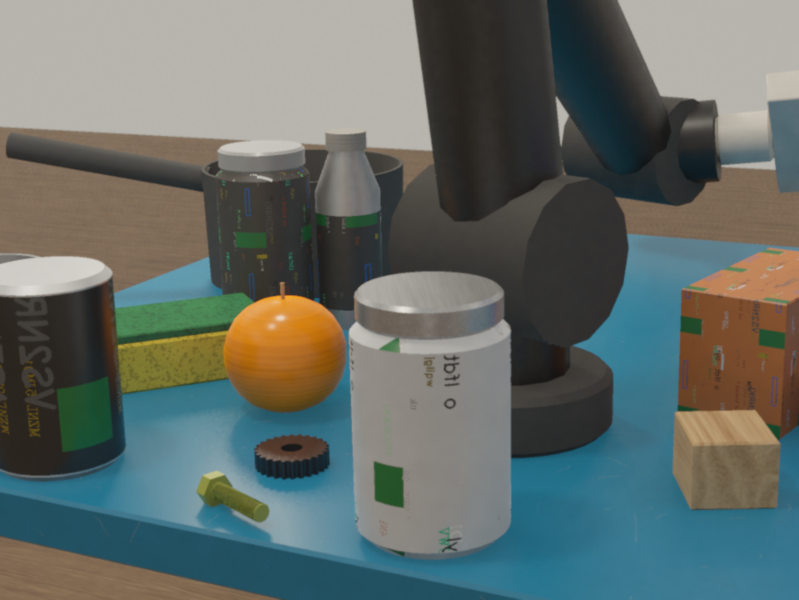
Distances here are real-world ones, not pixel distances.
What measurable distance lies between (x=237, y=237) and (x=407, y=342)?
0.386 metres

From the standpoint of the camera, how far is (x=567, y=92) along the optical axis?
99.9 cm

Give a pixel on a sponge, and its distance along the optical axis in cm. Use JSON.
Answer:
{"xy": [175, 342], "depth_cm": 88.8}

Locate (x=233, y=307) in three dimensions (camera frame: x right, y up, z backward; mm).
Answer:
(-113, -5, -933)

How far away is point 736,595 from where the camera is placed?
0.604 metres

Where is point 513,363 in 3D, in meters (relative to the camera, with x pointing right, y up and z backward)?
(0.064, -0.036, -0.773)

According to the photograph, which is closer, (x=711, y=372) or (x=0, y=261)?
(x=711, y=372)

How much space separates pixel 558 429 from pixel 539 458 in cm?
1.9

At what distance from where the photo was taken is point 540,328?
2.440 ft

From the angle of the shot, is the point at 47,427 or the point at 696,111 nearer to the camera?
the point at 47,427

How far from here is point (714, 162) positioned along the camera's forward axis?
3.901ft

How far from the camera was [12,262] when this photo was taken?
0.769 metres

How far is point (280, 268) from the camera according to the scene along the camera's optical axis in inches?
38.65

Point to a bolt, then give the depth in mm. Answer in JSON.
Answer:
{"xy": [230, 497], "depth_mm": 694}

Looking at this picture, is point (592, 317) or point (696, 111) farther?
point (696, 111)

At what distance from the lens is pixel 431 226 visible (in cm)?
77.2

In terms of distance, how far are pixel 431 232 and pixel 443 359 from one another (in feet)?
0.562

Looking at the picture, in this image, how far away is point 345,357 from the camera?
2.757 feet

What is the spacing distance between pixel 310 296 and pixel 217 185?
105 millimetres
